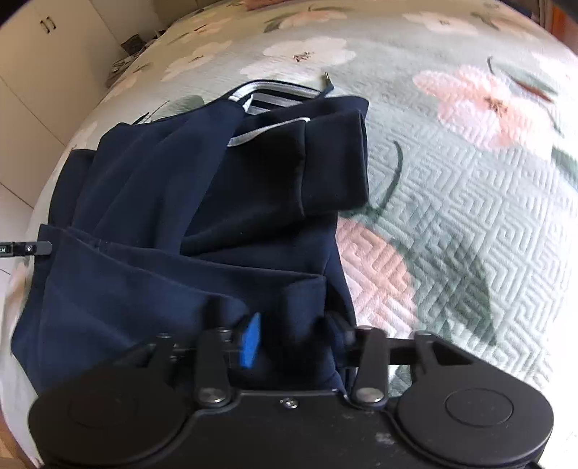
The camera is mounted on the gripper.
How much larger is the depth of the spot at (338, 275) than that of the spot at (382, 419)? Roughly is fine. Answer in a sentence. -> The difference in camera distance, the spot at (338, 275) minus the spot at (382, 419), is 109 mm.
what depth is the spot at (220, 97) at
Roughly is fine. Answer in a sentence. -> The spot at (220, 97) has a depth from the camera of 266 mm.
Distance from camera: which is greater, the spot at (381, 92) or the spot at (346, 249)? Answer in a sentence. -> Ranking the spot at (381, 92) and the spot at (346, 249) by depth, the farther comes out as the spot at (381, 92).
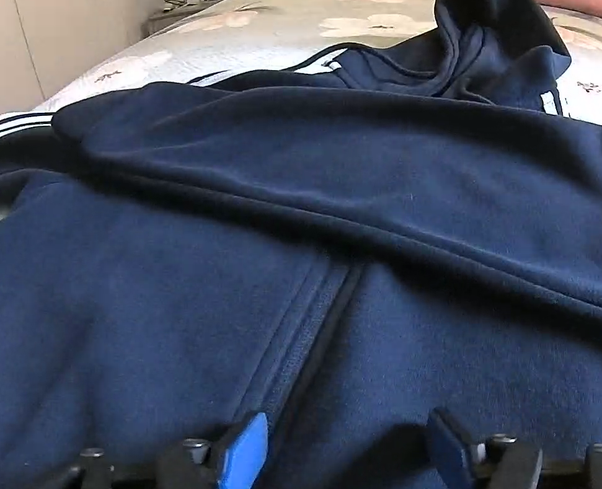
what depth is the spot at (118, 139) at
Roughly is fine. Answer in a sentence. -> The spot at (118, 139) has a depth from the camera of 313 mm.
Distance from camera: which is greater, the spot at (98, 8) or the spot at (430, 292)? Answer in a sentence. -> Ranking the spot at (98, 8) and the spot at (430, 292) by depth, the farther comes out as the spot at (98, 8).
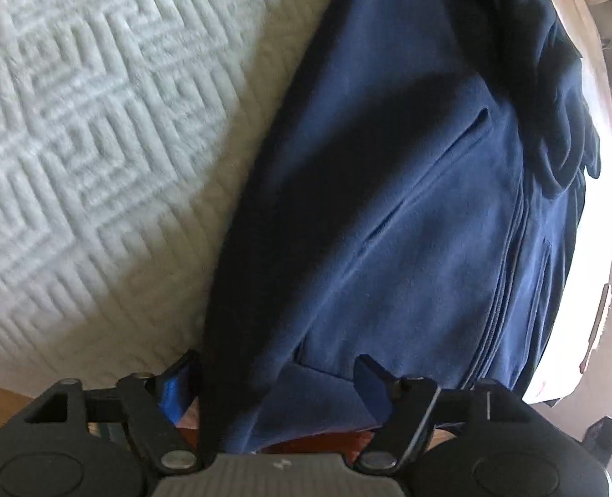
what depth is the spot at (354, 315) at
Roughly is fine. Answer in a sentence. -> The spot at (354, 315) has a depth from the camera of 190 mm.
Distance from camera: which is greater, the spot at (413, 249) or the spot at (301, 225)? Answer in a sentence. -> Ranking the spot at (413, 249) and the spot at (301, 225) by depth, the farther comes out as the spot at (413, 249).
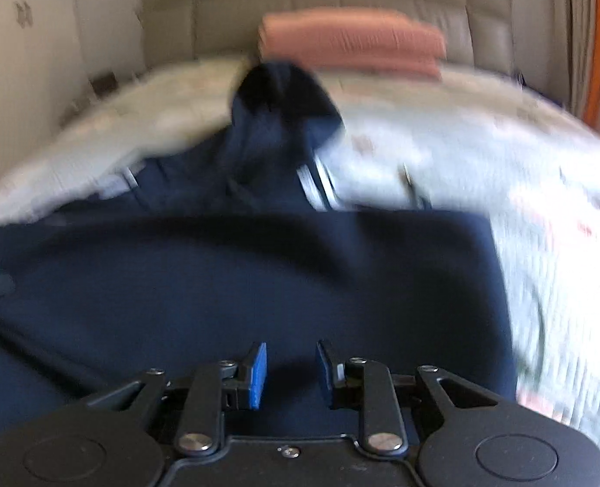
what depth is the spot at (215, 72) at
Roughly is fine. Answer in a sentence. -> The spot at (215, 72) has a depth from the camera of 1055 mm.
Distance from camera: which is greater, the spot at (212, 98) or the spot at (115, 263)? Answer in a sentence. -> Ranking the spot at (212, 98) and the spot at (115, 263) by depth, the farther comes out as the spot at (212, 98).
